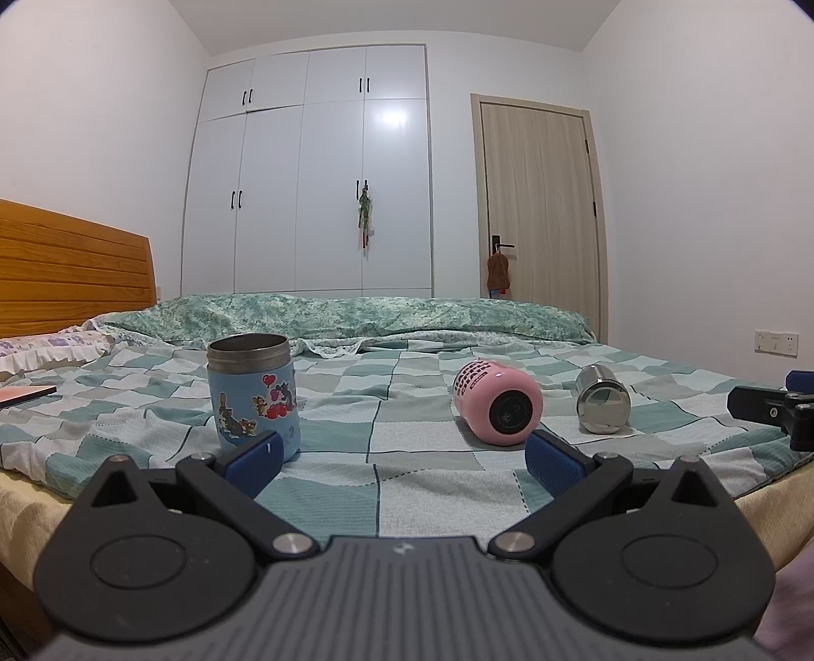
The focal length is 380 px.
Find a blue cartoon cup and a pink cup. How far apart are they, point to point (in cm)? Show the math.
Blue cartoon cup: pixel (252, 399), depth: about 30.0 cm
Pink cup: pixel (498, 405), depth: about 36.1 cm
Offset across the image: about 22.1 cm
Depth offset = 36.1 - 30.0 = 6.1 cm
Straight-line distance = sqrt(offset across the image^2 + depth offset^2) = sqrt(22.1^2 + 6.1^2) = 22.9 cm
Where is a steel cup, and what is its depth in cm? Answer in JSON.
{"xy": [603, 399], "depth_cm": 37.9}
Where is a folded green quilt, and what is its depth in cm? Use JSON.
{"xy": [356, 314], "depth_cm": 121.5}
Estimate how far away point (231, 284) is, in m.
2.311
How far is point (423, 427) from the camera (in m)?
0.438
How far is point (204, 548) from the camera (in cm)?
5.2
